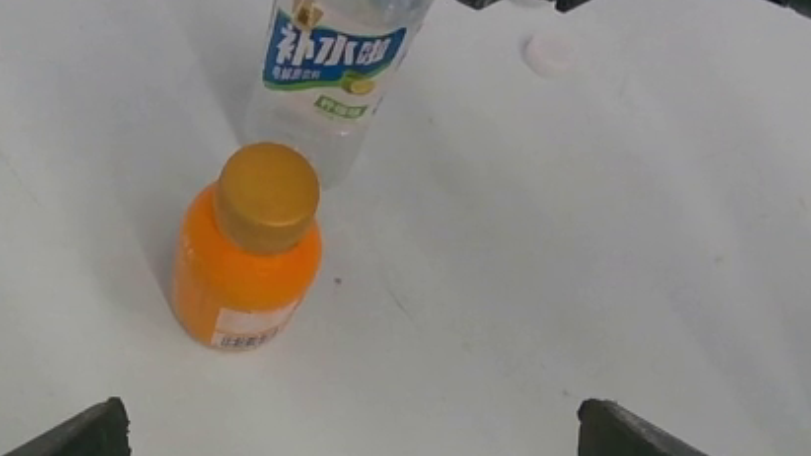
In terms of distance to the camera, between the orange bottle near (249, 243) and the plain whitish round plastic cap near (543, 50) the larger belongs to the plain whitish round plastic cap.
